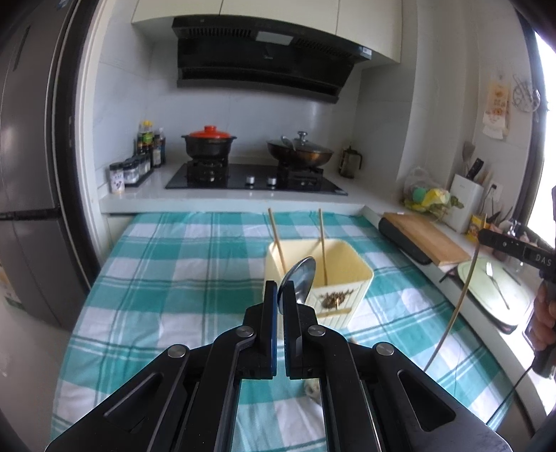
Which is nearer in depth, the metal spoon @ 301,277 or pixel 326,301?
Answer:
the metal spoon @ 301,277
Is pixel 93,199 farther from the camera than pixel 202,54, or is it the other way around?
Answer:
pixel 202,54
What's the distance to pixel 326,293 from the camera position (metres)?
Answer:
0.303 metres
